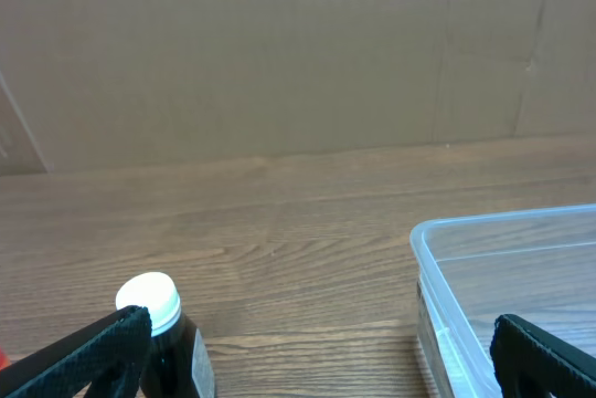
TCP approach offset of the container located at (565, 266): 16 centimetres.
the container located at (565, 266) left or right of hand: Right.
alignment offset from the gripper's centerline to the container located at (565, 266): 20 centimetres right, 10 centimetres down.
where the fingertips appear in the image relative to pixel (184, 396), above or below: Above.
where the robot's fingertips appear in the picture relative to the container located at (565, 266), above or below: Below.
